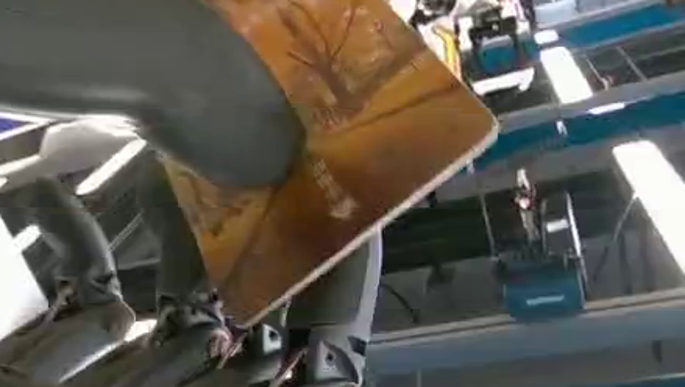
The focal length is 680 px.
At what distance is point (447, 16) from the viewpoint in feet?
6.178

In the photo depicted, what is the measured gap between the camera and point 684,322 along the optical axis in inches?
89.42

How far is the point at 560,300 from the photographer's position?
7.376 feet

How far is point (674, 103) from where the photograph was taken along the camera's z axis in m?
3.797

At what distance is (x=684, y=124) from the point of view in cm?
388.5

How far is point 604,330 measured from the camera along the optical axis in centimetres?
235.7
